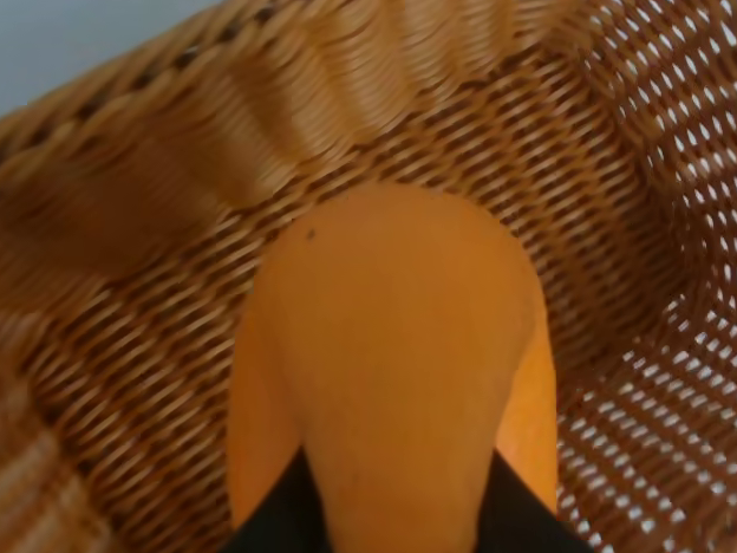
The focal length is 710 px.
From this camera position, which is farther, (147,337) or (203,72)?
(147,337)

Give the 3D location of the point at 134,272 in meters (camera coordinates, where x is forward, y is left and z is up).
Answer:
(0.255, 0.083, 0.001)

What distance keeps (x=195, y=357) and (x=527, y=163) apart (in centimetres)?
14.3

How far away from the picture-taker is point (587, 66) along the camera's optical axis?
0.895 ft

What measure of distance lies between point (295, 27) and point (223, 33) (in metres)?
0.02

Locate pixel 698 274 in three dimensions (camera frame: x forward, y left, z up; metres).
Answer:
(0.281, -0.129, 0.001)

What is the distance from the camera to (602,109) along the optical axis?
0.904 ft

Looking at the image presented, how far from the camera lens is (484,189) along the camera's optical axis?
0.888 feet

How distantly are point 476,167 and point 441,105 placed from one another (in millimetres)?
26

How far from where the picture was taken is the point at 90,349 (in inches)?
9.98

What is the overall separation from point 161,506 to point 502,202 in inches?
6.59

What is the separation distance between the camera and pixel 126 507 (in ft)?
0.84

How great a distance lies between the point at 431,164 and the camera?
0.27 metres

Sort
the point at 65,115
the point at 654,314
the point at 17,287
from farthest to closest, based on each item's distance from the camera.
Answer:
the point at 654,314
the point at 17,287
the point at 65,115

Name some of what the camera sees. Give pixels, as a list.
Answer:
- orange (391, 345)

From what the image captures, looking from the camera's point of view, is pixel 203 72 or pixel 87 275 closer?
pixel 203 72

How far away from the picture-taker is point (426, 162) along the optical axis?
0.27 metres

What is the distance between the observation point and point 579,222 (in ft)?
0.91
